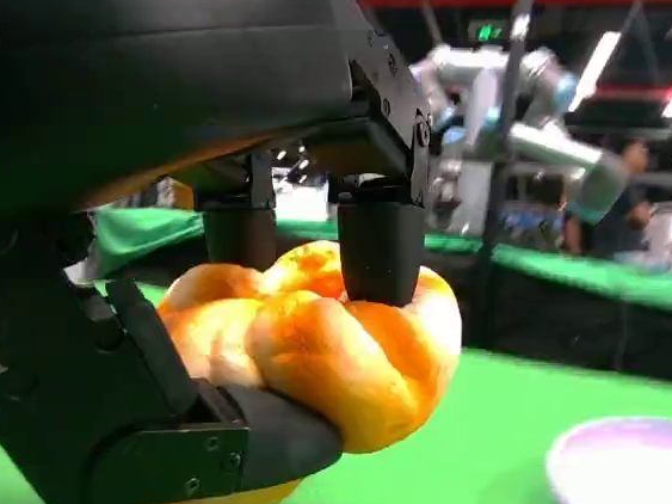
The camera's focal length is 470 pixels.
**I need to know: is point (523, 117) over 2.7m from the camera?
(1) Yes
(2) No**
(2)

